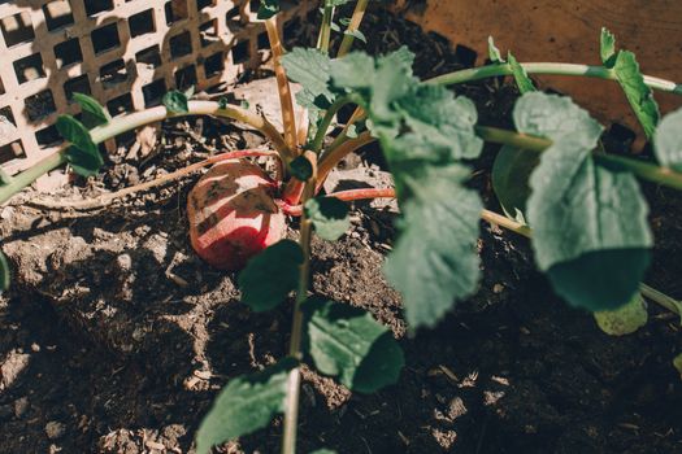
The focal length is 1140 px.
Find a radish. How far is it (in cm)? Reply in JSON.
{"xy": [234, 214], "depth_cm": 40.0}
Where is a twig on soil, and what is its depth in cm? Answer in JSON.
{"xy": [143, 186], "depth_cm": 42.3}
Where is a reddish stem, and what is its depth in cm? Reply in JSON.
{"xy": [342, 196], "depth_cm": 40.4}
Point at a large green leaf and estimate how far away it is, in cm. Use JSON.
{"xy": [421, 175], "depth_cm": 30.8}
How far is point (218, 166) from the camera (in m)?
0.416
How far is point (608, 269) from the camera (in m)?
0.298
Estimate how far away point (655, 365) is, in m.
0.413
